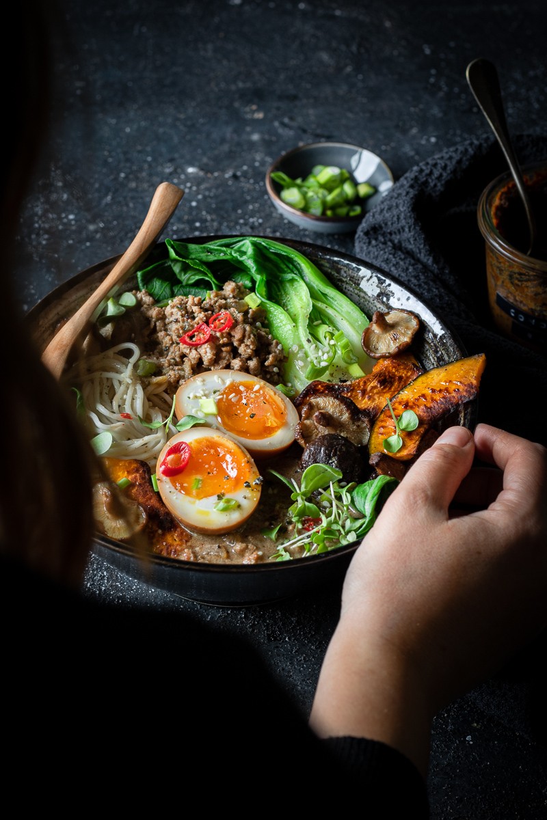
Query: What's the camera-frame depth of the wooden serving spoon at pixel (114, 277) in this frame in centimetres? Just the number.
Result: 51.2
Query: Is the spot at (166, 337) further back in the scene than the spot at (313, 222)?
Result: No.
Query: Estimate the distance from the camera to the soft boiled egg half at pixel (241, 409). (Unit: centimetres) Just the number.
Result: 49.0
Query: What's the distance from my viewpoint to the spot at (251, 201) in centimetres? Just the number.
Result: 68.2
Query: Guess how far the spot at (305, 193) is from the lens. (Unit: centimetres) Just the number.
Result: 65.9
